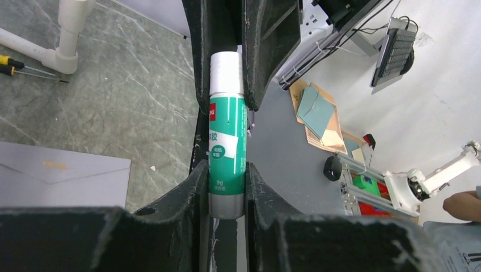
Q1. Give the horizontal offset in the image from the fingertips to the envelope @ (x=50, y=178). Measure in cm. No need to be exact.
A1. 28 centimetres to the left

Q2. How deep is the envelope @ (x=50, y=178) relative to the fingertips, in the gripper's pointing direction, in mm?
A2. 102 millimetres

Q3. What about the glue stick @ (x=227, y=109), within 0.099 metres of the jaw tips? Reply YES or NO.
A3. YES

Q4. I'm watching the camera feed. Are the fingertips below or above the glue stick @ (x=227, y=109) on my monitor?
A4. below

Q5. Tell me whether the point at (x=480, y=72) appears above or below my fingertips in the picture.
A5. above

